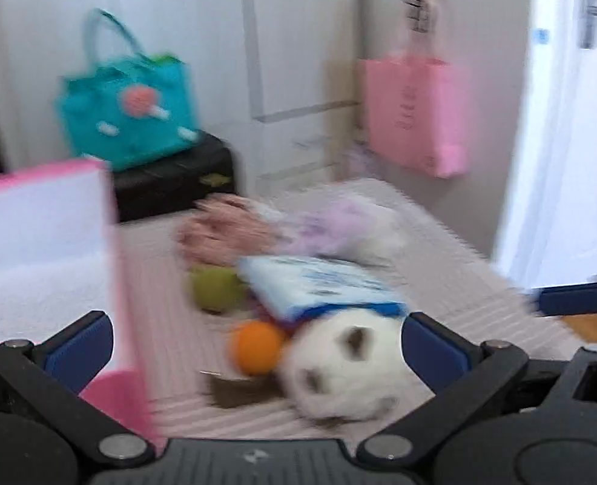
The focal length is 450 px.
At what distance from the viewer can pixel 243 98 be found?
1.198 m

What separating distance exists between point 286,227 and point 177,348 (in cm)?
15.5

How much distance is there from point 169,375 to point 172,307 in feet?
0.268

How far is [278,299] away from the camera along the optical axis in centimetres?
33.1

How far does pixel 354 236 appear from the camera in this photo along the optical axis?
40.0 cm

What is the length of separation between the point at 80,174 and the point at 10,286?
0.145m

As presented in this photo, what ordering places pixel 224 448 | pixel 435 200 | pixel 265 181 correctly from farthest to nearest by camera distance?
pixel 265 181 > pixel 435 200 > pixel 224 448

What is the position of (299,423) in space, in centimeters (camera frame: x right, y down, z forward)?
(0.3, 12.6, 29.7)

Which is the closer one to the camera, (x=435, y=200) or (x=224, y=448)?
(x=224, y=448)

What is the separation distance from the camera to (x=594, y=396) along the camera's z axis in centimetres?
7.5

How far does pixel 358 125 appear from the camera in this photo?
1420 millimetres

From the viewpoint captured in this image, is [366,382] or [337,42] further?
[337,42]

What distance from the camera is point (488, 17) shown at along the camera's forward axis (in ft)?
2.603

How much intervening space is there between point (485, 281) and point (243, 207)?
0.838 feet

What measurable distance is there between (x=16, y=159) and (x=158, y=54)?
0.457 metres

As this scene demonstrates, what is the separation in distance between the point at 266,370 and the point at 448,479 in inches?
11.20

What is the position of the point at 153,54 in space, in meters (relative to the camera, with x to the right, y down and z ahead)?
(-0.358, -0.470, 1.021)

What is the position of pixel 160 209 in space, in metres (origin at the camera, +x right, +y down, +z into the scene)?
(-0.313, -0.073, 0.992)

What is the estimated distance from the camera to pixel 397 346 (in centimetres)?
29.1

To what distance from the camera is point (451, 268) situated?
17.45 inches

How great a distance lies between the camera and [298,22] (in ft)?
3.790

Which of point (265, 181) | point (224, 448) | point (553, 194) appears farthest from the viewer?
point (265, 181)

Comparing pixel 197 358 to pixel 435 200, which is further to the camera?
pixel 435 200
